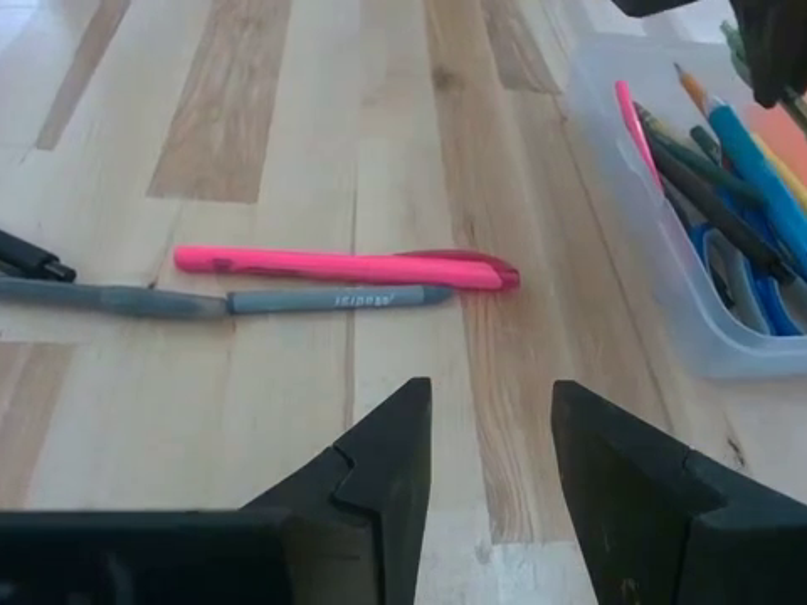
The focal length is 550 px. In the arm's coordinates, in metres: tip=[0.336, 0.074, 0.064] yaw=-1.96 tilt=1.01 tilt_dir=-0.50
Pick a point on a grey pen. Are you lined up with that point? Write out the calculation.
Grey pen: pixel (318, 299)
Spot straight below the gripper: (427, 516)
Offset right in the image: about -0.045 m
Offset up in the image: about 0.078 m
Image right, in the arm's axes = (cos(yaw), sin(yaw)) = (cos(-1.96), sin(-1.96)) = (-0.379, -0.925)
Image up, in the arm's axes = (-sin(yaw), cos(yaw)) = (0.925, -0.379)
Move = offset right * image right + offset up * image up = -0.045 * (-0.379, -0.925) + 0.078 * (0.925, -0.379) = (0.089, 0.012) m
New position = tip + move = (0.336, 0.074) + (0.089, 0.012) = (0.425, 0.086) m
Distance to move = sqrt(0.089^2 + 0.012^2) = 0.090 m
Lined up (within 0.02 m)? 0.090 >= 0.02, so no
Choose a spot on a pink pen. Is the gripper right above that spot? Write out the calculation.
Pink pen: pixel (461, 269)
Spot straight below the gripper: (427, 516)
Offset right in the image: about 0.010 m
Offset up in the image: about 0.098 m
Image right, in the arm's axes = (cos(yaw), sin(yaw)) = (cos(-1.96), sin(-1.96)) = (-0.379, -0.925)
Image up, in the arm's axes = (-sin(yaw), cos(yaw)) = (0.925, -0.379)
Move = offset right * image right + offset up * image up = 0.010 * (-0.379, -0.925) + 0.098 * (0.925, -0.379) = (0.087, -0.046) m
New position = tip + move = (0.336, 0.074) + (0.087, -0.046) = (0.423, 0.028) m
Distance to move = sqrt(0.087^2 + (-0.046)^2) = 0.098 m
Lined up (within 0.02 m)? 0.098 >= 0.02, so no
